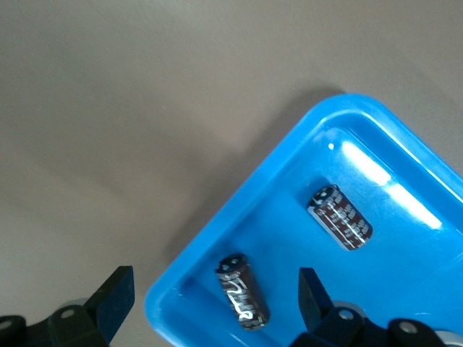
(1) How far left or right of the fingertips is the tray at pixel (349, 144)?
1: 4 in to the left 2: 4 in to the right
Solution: 2
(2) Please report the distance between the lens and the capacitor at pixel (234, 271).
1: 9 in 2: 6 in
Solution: 1
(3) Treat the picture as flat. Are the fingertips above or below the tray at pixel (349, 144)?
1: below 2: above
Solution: 1
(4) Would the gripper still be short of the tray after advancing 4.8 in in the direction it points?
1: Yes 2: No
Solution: 2
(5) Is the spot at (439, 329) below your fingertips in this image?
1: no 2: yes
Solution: 2
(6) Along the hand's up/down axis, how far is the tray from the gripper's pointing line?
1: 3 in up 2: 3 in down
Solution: 1
